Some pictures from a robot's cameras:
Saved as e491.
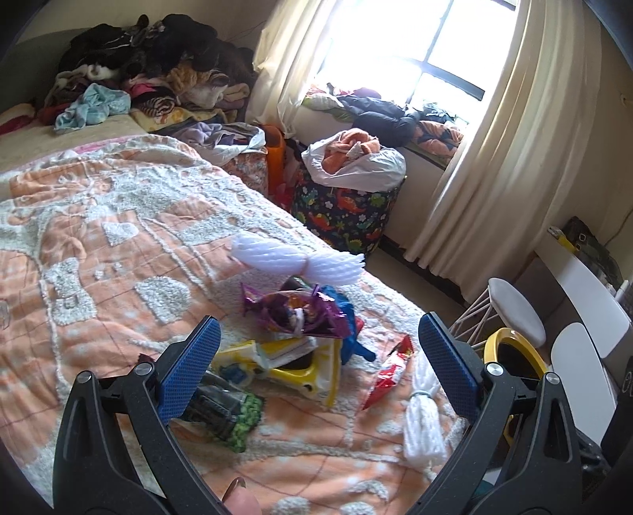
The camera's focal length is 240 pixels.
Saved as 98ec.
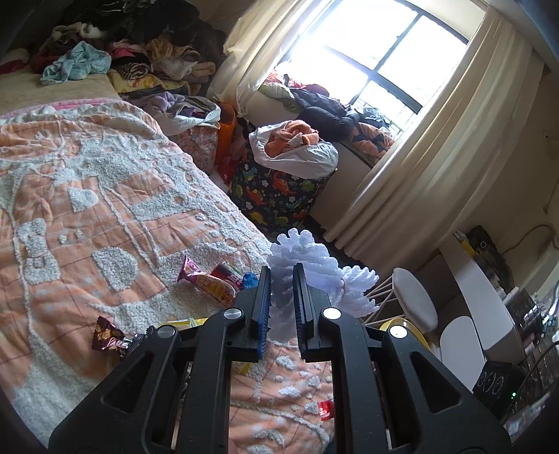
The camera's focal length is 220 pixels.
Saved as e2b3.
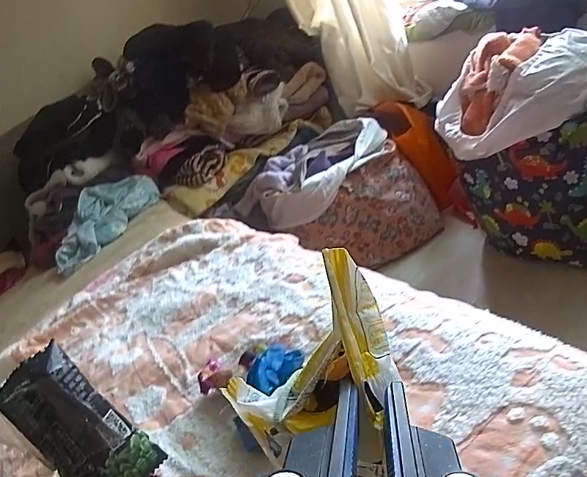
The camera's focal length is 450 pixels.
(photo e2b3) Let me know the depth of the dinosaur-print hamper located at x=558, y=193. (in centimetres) 91.8 cm
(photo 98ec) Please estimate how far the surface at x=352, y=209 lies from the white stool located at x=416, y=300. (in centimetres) 65.1 cm
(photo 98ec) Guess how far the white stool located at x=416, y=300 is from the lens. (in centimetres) 71.1 cm
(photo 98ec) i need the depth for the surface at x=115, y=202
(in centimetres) 23.1 cm
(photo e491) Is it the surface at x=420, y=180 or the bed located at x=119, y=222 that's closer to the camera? The bed located at x=119, y=222
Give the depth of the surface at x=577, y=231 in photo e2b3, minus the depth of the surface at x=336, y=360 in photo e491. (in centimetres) 75.6 cm
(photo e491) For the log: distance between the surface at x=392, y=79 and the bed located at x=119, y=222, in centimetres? 221.0 cm
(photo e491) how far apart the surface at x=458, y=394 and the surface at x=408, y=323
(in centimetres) 24.3 cm
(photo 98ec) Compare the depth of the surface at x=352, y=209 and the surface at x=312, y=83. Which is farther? The surface at x=312, y=83
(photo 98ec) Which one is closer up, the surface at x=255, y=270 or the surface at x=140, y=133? The surface at x=255, y=270
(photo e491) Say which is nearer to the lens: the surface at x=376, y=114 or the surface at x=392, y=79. The surface at x=376, y=114
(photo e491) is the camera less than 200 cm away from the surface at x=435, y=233 Yes
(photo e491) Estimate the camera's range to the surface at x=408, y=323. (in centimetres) 29.2 cm
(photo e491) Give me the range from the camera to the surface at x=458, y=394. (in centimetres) 6.4 cm
